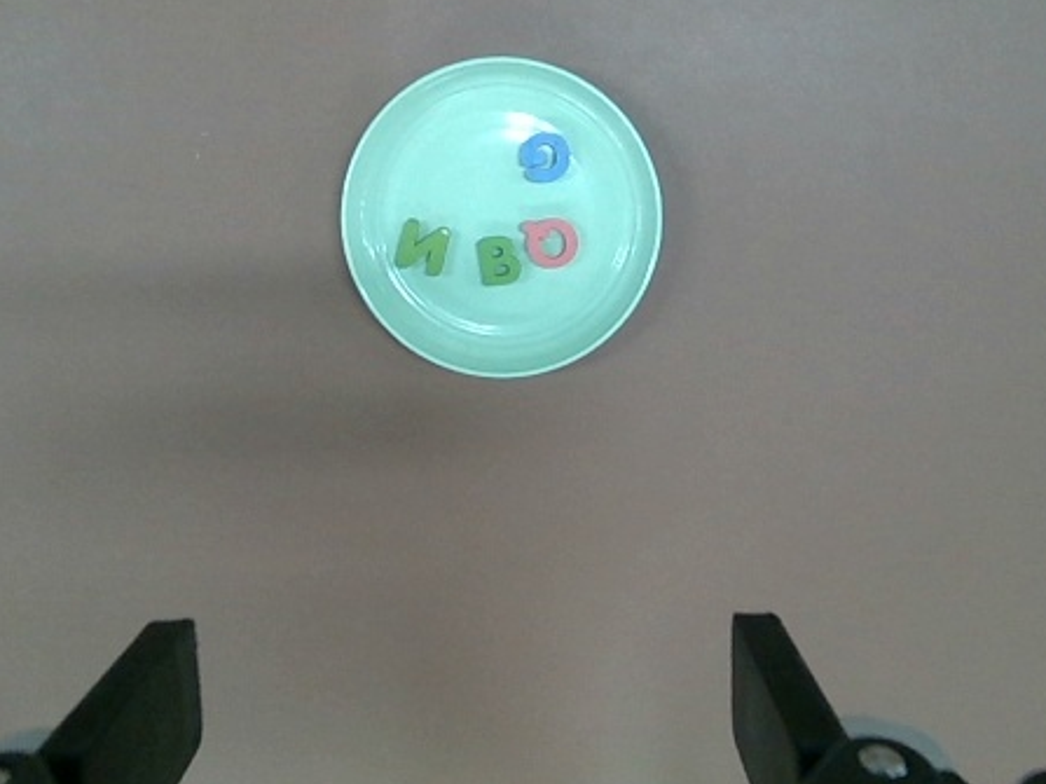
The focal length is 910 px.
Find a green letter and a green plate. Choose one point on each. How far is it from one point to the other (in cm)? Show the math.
Green letter: at (413, 246), depth ≈ 58.1 cm
Green plate: at (501, 193), depth ≈ 57.7 cm
Gap across the image ≈ 6.6 cm
Depth gap = 58.1 - 57.7 = 0.4 cm
Straight-line distance = √(gap across the image² + depth gap²) = √(6.6² + 0.4²) = 6.6 cm
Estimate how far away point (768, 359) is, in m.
0.59
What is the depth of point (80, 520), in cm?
62.7
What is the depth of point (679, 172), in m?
0.57
